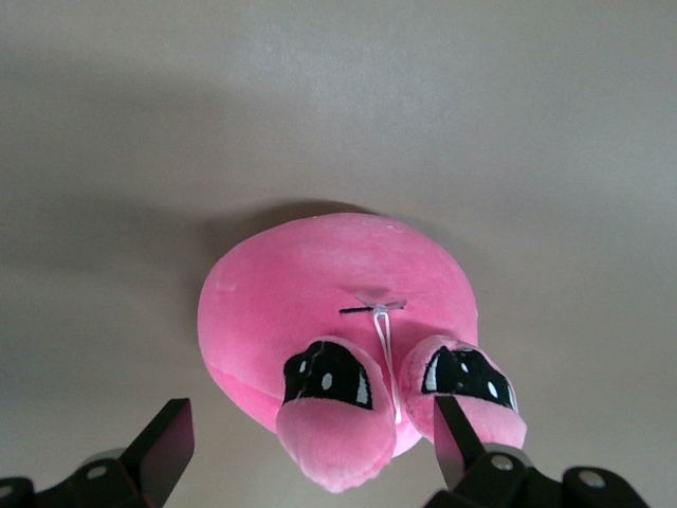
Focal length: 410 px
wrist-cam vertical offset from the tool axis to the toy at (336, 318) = Up by 0.024 m
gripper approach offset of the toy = 0.043 m
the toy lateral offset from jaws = Right by 0.009 m
